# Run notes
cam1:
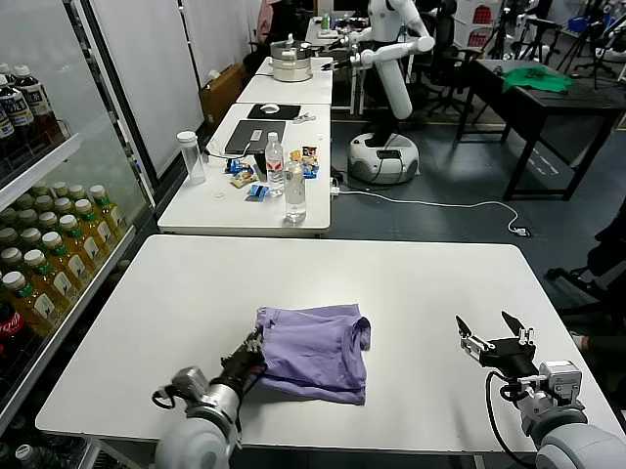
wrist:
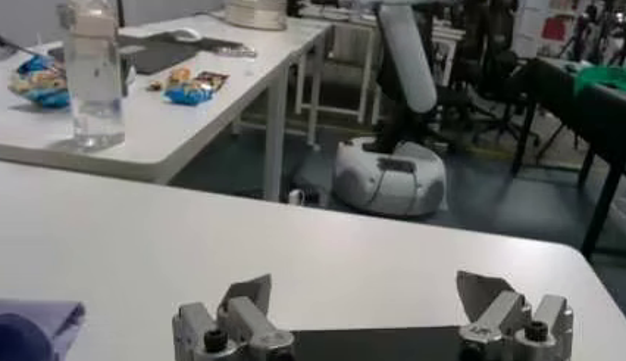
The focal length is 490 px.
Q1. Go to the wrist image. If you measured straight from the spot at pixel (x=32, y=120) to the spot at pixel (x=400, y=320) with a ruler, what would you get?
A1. roughly 70.2 cm

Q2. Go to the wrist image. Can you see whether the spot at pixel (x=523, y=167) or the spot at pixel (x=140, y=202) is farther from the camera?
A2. the spot at pixel (x=523, y=167)

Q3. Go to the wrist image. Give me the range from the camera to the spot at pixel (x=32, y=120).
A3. roughly 85.0 cm

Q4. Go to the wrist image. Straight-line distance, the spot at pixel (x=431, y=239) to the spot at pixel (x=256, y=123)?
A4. roughly 301.7 cm

